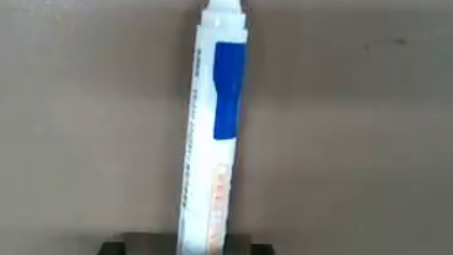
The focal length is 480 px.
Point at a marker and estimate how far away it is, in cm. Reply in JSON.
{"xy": [221, 35], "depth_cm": 13.6}
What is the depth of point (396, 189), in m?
0.16
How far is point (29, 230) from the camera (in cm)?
15.9
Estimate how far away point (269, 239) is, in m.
0.16
